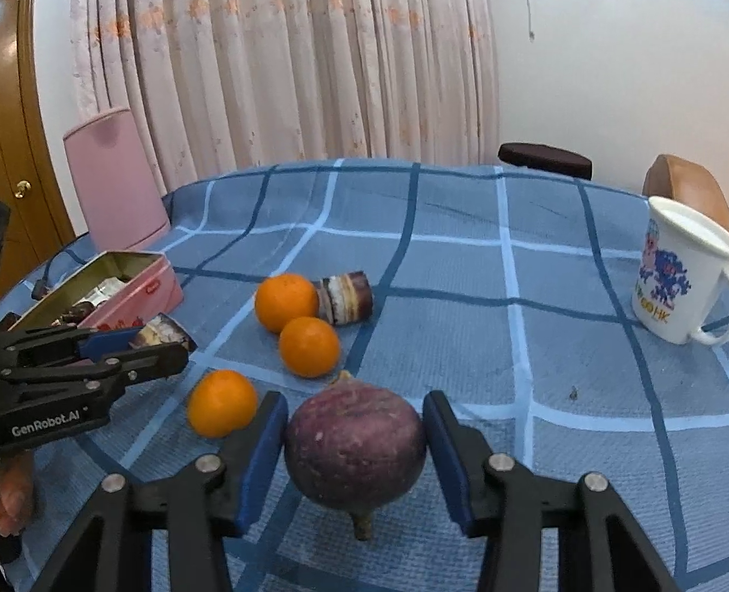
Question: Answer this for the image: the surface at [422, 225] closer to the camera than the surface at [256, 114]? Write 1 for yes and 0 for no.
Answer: 1

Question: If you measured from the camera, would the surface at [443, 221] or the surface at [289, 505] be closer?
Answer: In the depth comparison of the surface at [443, 221] and the surface at [289, 505], the closer one is the surface at [289, 505].

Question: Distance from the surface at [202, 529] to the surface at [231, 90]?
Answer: Going straight from the surface at [231, 90] to the surface at [202, 529] covers 1315 mm.

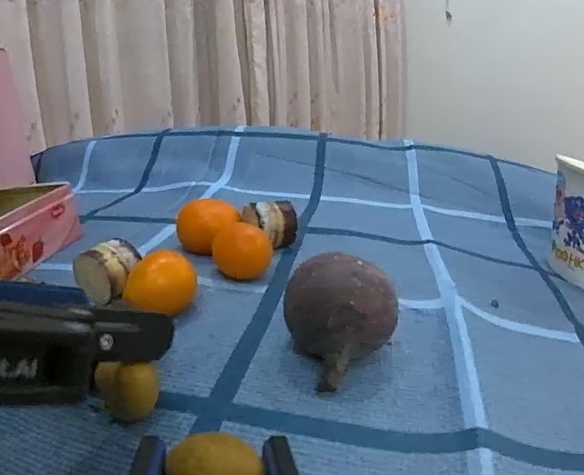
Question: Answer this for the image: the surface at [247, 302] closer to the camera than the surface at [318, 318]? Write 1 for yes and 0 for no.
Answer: 0

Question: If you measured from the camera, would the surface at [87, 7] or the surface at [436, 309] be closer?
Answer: In the depth comparison of the surface at [87, 7] and the surface at [436, 309], the closer one is the surface at [436, 309].

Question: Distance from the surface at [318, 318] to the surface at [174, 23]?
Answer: Going straight from the surface at [174, 23] to the surface at [318, 318] covers 1462 mm.

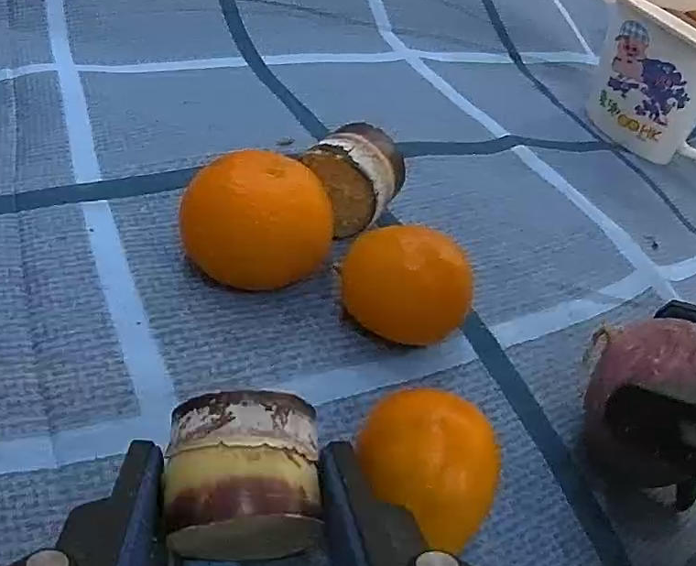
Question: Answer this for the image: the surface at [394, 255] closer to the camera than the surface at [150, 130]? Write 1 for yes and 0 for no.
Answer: 1

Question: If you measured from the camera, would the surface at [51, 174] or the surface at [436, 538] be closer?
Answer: In the depth comparison of the surface at [51, 174] and the surface at [436, 538], the closer one is the surface at [436, 538].

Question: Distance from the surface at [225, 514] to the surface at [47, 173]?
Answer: Going straight from the surface at [47, 173] to the surface at [225, 514] covers 161 mm.

